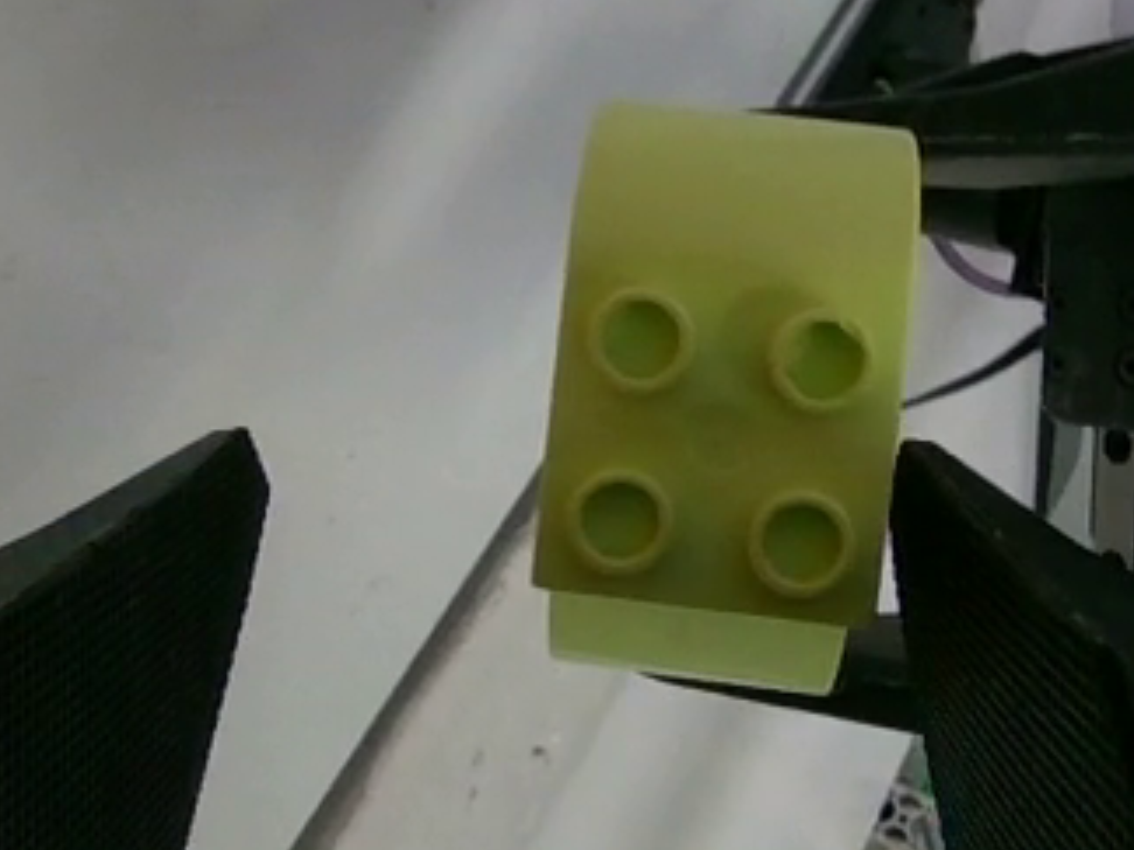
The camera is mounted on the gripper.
The physical width of the studs-up green brick comes out to 3.1 centimetres.
Based on the photo, the length of the studs-up green brick is estimated at 5.5 centimetres.
